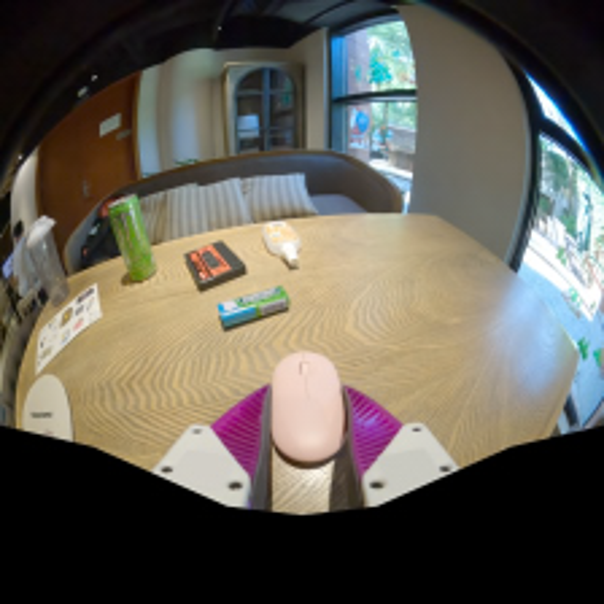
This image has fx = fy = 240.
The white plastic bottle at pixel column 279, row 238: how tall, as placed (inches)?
1.0
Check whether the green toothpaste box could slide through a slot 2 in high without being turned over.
Yep.
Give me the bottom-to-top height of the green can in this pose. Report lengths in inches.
5.5
